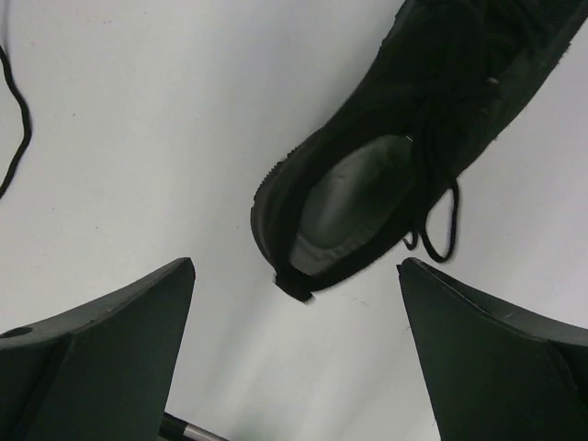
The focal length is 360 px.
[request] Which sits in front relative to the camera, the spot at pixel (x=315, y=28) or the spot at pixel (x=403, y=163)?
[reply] spot at pixel (x=403, y=163)
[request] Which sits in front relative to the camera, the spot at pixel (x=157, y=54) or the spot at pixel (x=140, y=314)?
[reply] spot at pixel (x=140, y=314)
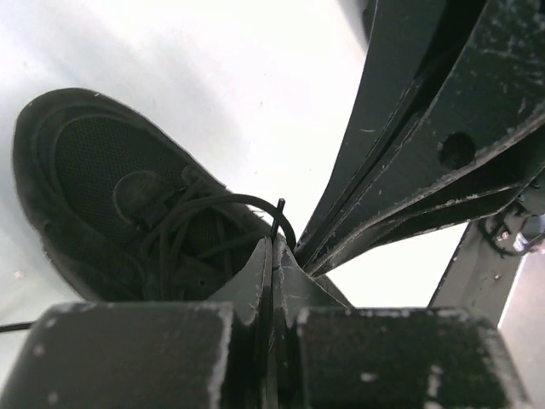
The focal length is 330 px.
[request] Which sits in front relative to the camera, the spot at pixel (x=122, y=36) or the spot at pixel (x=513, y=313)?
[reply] spot at pixel (x=122, y=36)
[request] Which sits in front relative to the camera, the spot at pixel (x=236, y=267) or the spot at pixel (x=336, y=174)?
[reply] spot at pixel (x=336, y=174)
